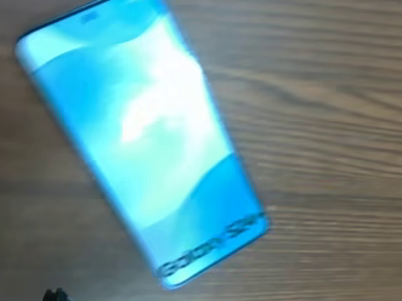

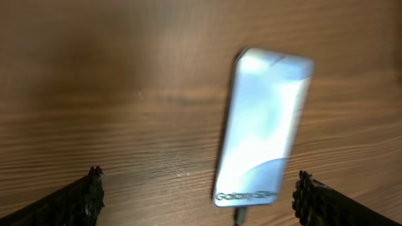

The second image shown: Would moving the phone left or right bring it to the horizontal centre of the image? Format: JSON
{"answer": "left"}
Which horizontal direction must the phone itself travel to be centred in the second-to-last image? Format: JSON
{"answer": "right"}
